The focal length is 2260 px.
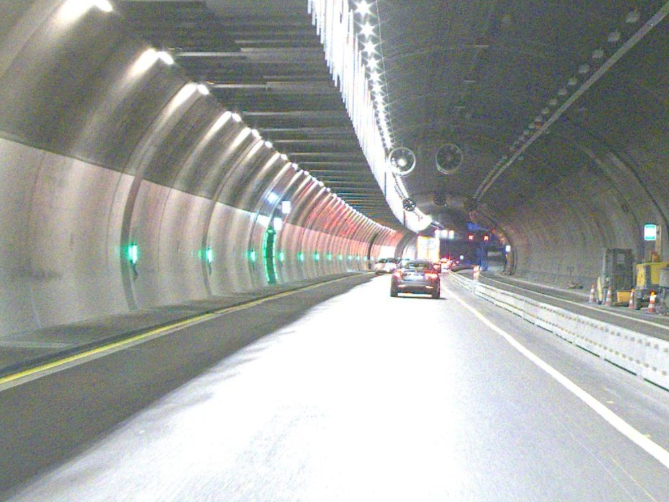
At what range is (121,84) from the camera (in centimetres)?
3926

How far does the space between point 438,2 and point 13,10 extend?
2963 centimetres

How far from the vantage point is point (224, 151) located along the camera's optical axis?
6055 centimetres

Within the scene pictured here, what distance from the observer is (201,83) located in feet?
157

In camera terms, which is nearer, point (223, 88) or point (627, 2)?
point (223, 88)

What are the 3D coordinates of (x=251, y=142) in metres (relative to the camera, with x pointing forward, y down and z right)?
(65.98, -3.13, -2.42)

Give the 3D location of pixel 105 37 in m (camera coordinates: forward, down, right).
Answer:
(35.03, -3.27, -3.52)

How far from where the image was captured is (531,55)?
240 feet

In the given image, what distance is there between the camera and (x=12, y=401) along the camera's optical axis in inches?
860

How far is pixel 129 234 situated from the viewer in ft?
158

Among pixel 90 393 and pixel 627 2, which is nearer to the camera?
pixel 90 393

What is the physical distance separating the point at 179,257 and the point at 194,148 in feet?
14.3

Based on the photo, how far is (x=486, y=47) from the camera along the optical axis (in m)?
71.3

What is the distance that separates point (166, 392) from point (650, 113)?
54399mm

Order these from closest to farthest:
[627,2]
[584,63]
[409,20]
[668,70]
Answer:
[627,2]
[409,20]
[668,70]
[584,63]

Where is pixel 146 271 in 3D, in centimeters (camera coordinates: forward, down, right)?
(5123, 47, -422)

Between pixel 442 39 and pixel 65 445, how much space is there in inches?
2014

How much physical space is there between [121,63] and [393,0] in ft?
57.0

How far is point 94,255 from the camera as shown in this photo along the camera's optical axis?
43.3 metres

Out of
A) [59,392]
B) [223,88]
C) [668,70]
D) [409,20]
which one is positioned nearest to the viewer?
[59,392]

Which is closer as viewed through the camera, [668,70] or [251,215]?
[668,70]

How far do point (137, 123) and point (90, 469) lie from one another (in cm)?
2860

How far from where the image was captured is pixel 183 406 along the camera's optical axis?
21.7 metres
